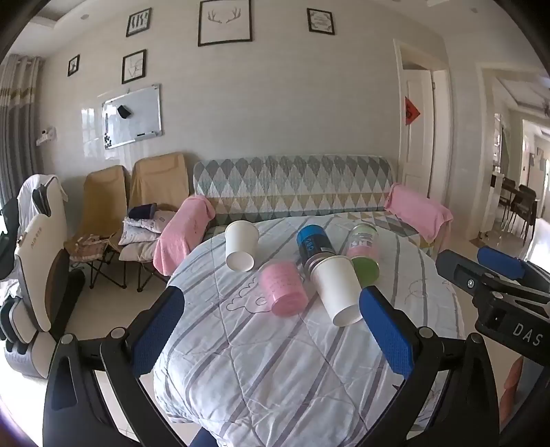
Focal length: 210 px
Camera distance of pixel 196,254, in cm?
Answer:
44.2 cm
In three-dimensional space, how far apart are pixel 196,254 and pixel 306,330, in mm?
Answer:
290 mm
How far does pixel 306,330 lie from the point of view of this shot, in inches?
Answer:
10.2 in
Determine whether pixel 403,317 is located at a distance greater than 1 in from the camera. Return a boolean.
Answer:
true
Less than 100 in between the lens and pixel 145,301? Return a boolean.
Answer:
true
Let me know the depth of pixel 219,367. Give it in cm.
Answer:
20.6 cm
